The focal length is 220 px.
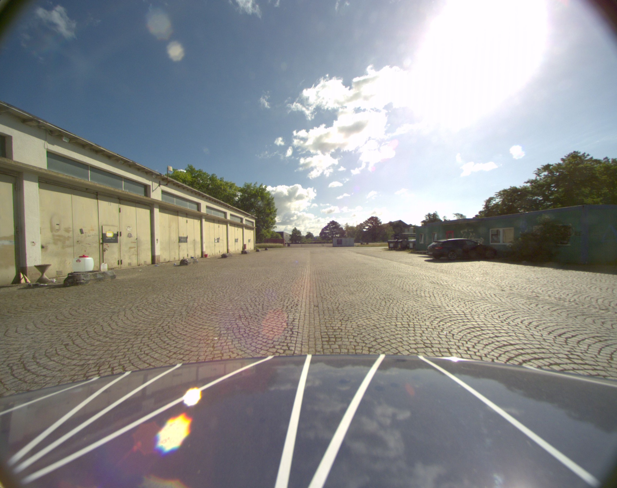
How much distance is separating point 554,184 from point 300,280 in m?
45.1

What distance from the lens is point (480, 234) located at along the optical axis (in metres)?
17.3

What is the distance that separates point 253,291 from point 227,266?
7323mm

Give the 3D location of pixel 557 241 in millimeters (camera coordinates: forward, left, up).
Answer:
(11816, -13514, 283)

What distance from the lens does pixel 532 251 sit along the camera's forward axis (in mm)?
12219

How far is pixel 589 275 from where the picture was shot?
881 cm

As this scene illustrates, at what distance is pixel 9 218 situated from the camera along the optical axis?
698 cm

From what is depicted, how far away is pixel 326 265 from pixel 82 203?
1211 cm

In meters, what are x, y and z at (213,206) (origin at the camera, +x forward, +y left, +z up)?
(21.35, 9.46, 3.88)

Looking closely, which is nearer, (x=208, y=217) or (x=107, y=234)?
(x=107, y=234)

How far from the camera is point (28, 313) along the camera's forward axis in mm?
4703

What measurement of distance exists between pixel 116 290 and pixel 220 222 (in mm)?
16933

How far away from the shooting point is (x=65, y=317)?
454cm

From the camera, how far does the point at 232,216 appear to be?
2715 cm

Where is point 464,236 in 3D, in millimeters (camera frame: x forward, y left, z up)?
(18815, -13424, 904)

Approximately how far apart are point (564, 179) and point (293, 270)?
4319cm

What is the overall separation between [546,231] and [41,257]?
2312 cm

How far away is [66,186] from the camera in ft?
28.4

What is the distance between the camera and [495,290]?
23.5 feet

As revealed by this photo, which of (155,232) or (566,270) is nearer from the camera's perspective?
(566,270)

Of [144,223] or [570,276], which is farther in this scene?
[144,223]

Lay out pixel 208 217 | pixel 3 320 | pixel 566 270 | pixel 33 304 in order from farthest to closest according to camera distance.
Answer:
pixel 208 217, pixel 566 270, pixel 33 304, pixel 3 320

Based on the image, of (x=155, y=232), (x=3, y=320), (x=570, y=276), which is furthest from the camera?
(x=155, y=232)
